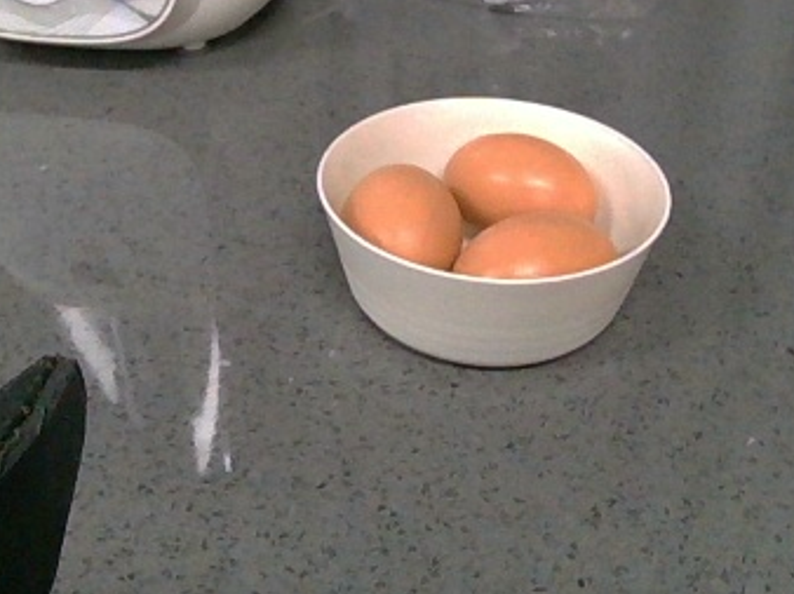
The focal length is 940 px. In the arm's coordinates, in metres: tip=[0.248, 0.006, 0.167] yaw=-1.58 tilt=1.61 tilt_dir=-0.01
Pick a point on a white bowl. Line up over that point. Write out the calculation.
White bowl: at (499, 304)
Where the gripper would land: below the image
Error right in the image: about 0.028 m
Error up in the image: about 0.147 m
Image right, in the arm's axes = (cos(yaw), sin(yaw)) = (cos(-1.58), sin(-1.58)) = (-0.009, -1.000)
Image up, in the arm's axes = (-sin(yaw), cos(yaw)) = (1.000, -0.009)
Move = error right * image right + error up * image up = 0.028 * (-0.009, -1.000) + 0.147 * (1.000, -0.009) = (0.147, -0.029) m
Target = tip + move = (0.248, 0.006) + (0.147, -0.029) = (0.395, -0.023) m
Length of the move = sqrt(0.147^2 + (-0.029)^2) = 0.150 m
Lined up already (within 0.02 m)? 0.150 >= 0.02, so no
